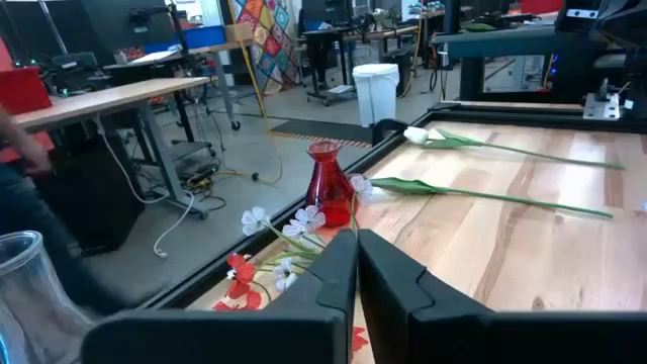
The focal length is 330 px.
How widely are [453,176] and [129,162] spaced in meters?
2.482

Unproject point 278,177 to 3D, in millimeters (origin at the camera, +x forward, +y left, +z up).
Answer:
(2673, 390, 61)

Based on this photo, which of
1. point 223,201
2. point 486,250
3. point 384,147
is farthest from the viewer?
point 223,201

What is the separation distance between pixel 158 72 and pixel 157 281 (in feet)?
6.227

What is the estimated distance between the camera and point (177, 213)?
7.555 feet

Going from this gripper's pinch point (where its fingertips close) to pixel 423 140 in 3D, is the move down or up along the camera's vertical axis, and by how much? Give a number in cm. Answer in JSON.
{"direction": "up", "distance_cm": 10.5}

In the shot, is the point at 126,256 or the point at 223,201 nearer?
the point at 126,256

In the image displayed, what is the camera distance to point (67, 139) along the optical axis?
198.1cm

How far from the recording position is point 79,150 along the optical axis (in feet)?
6.354

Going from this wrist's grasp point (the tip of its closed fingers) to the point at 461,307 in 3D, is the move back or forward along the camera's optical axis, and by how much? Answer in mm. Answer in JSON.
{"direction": "back", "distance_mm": 52}

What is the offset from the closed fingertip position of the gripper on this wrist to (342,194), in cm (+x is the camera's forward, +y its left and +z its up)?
(29.8, -0.9, 0.7)

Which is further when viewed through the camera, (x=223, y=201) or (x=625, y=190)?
(x=223, y=201)

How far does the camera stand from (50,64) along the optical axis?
2296mm

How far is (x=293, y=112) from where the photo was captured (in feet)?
14.778

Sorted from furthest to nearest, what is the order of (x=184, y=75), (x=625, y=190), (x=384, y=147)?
(x=184, y=75)
(x=384, y=147)
(x=625, y=190)

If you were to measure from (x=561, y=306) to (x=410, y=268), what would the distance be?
275 mm

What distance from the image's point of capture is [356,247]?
0.090m

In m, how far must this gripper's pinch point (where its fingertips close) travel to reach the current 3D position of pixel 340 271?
0.037

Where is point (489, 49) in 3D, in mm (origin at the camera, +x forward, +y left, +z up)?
(949, -477, 397)

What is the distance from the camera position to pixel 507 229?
370 mm

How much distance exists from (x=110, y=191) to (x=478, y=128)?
83.68 inches

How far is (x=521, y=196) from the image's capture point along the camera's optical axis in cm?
42.5

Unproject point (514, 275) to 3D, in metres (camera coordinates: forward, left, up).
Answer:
(0.307, -0.177, -0.086)

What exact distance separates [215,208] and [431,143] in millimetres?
1964

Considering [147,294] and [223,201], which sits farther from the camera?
[223,201]

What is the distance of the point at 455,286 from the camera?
30.4 centimetres

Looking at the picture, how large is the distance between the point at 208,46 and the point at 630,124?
3717 millimetres
